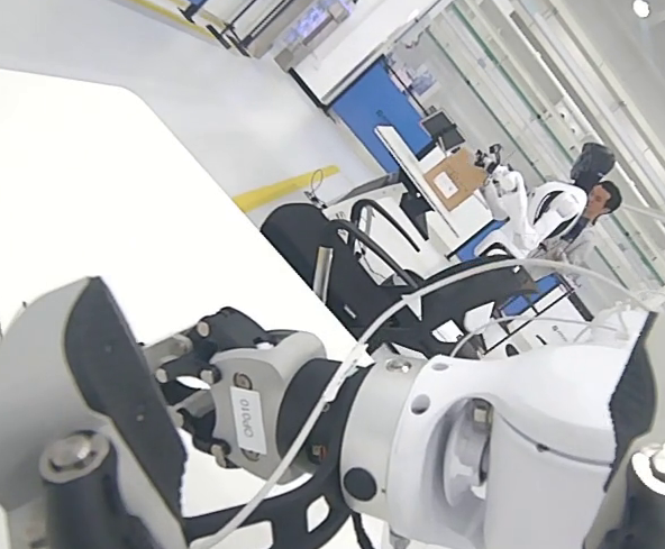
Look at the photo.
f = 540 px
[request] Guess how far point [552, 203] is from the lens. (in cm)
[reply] 283.6cm or so.
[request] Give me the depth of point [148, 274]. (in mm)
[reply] About 527mm from the camera.
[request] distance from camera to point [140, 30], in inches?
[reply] It's about 134.7in away.
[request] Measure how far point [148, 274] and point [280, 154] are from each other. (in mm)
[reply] Looks like 3661mm.
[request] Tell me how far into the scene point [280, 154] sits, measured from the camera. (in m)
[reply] Depth: 4.071m.
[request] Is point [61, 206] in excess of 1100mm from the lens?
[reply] Nope
